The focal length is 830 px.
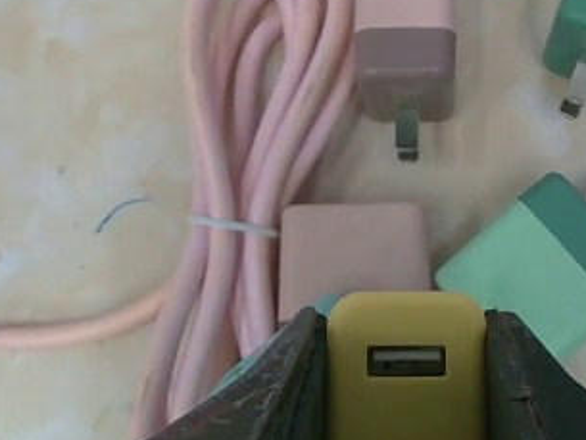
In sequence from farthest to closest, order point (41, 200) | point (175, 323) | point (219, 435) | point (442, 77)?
point (41, 200), point (175, 323), point (442, 77), point (219, 435)

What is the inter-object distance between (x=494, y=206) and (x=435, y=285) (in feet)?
0.099

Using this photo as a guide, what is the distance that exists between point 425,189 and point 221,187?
0.061m

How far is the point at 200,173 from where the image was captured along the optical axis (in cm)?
23.9

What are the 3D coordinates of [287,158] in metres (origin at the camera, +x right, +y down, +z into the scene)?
(-0.001, -0.017, 0.232)

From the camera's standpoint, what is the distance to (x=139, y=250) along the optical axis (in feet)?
0.859

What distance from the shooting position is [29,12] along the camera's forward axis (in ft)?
0.921

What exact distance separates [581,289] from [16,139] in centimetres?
17.7

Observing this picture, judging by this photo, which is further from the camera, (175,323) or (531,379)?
(175,323)

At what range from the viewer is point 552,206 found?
214 millimetres

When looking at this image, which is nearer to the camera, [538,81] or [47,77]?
[538,81]

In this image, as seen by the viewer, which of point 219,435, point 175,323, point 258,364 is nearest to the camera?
point 219,435

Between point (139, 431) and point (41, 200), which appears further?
point (41, 200)

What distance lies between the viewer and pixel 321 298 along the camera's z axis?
0.222 meters

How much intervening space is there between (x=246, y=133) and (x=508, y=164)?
0.078 m

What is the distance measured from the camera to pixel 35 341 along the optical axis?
0.258 metres

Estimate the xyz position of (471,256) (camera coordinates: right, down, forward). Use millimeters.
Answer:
(48, 10, 216)

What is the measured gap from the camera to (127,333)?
0.848 feet

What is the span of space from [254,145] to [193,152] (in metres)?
0.018

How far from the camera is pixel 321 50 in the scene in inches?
9.28

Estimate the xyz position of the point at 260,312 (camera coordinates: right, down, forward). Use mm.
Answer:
(-8, 25, 229)

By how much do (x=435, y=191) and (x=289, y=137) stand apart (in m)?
0.049

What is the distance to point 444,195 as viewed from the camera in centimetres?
24.7
